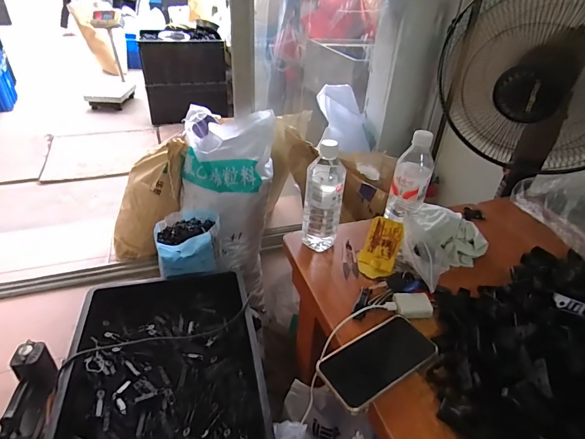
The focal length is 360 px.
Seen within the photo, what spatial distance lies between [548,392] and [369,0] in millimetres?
2646

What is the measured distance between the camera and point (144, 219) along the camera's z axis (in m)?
1.39

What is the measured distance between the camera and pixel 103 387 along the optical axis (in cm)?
81.0

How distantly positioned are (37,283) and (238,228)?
85.2 cm

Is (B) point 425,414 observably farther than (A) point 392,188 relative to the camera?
No

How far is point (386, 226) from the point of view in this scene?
641 mm

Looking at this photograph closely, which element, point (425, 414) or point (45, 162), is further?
point (45, 162)

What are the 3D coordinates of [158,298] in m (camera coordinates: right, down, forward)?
(-0.387, 0.229, 1.048)

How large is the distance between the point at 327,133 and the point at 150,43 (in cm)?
154.7

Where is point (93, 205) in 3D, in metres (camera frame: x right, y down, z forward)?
(-1.059, -0.073, 1.929)

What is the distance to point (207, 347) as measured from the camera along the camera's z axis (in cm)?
90.0

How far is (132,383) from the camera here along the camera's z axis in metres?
0.81

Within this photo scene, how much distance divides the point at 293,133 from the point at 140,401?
907 millimetres

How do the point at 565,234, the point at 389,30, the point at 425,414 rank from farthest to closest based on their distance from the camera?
the point at 389,30, the point at 565,234, the point at 425,414

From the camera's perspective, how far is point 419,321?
0.57 metres

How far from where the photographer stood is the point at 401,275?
624 mm

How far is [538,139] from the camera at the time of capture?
0.91 m

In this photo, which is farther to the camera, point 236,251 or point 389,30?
point 389,30

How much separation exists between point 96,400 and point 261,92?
106.3 centimetres

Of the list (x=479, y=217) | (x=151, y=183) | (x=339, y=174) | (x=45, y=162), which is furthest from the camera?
(x=45, y=162)

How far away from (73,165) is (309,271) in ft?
7.04

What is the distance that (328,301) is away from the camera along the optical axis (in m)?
0.62

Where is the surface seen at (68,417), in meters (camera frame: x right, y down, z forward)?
(-0.471, 0.416, 0.760)
